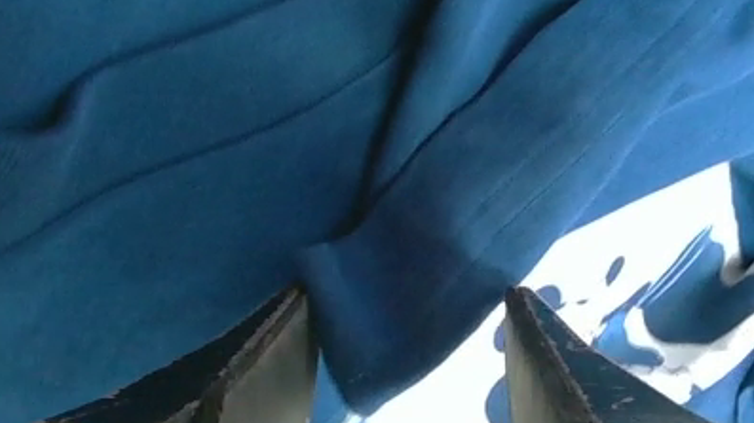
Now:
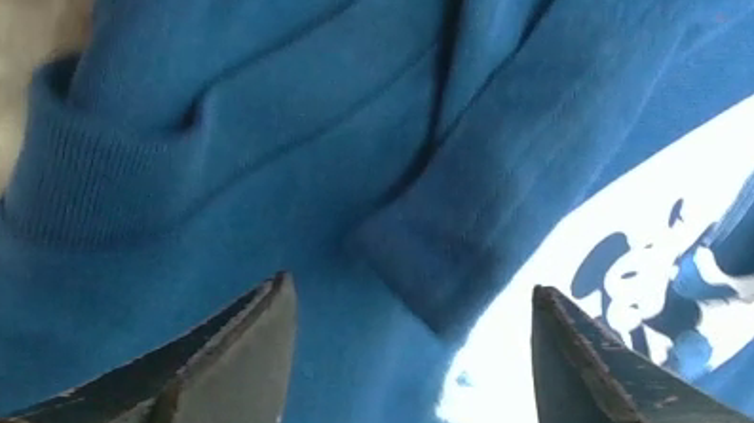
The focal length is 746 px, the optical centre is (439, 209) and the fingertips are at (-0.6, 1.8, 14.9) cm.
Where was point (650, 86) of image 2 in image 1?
[624, 152]
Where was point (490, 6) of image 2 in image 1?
[465, 28]
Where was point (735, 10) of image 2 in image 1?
[725, 76]
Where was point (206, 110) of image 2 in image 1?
[81, 104]
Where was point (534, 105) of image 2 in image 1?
[497, 155]
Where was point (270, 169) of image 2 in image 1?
[159, 183]
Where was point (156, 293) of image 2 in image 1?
out of view
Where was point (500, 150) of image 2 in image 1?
[450, 200]
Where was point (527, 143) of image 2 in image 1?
[483, 198]
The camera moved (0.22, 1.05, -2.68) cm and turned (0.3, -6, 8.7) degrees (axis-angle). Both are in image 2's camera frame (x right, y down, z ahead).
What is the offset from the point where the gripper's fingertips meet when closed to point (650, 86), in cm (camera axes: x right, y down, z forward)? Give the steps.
Match in image 1: (624, 152)
Lens distortion: small
Without the rotation = (624, 152) rotated by (-0.3, 6, -8.7) degrees = (698, 120)
Shift in x = 698 − 650 = 48 px
Pixels from centre = 698 − 439 = 259 px
Depth = (focal length × move right − pixels from centre × move ahead) / shift = (746 × 0.22 − 259 × (-2.68)) / 48 = (164.12 − (-694.12)) / 48 = 858.24 / 48 = 17.9 cm
Right of the camera = (x − centre x) × depth / focal length = (650 − 439) × 17.9 / 746 = 5.1 cm
Down from the camera = (y − centre y) × depth / focal length = (86 − 209) × 17.9 / 746 = -3.0 cm
Offset = (right, down, depth) − fingertips = (5.1, -3.0, 17.9) − (-0.6, 1.8, 14.9) = (5.7, -4.8, 3.0) cm
Would the fingertips close on that exact spot? no
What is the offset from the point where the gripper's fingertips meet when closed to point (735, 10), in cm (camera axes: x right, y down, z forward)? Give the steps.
Match in image 1: (725, 76)
Lens distortion: small
Without the rotation = (725, 76) rotated by (-0.3, 6, -8.7) degrees = (793, 24)
Shift in x = 793 − 735 = 58 px
Pixels from centre = 793 − 439 = 354 px
Depth = (focal length × move right − pixels from centre × move ahead) / shift = (746 × 0.22 − 354 × (-2.68)) / 58 = (164.12 − (-948.72)) / 58 = 1112.84 / 58 = 19.2 cm
Right of the camera = (x − centre x) × depth / focal length = (735 − 439) × 19.2 / 746 = 7.6 cm
Down from the camera = (y − centre y) × depth / focal length = (10 − 209) × 19.2 / 746 = -5.1 cm
Offset = (right, down, depth) − fingertips = (7.6, -5.1, 19.2) − (-0.6, 1.8, 14.9) = (8.2, -6.9, 4.3) cm
Would the fingertips close on that exact spot? no
